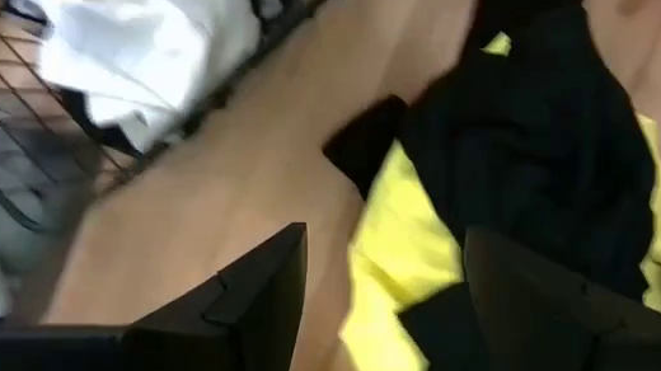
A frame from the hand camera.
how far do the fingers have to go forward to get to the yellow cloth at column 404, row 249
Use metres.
~0.146 metres

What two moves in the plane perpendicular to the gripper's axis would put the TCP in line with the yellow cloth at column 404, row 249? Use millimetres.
26 millimetres right; 83 millimetres down

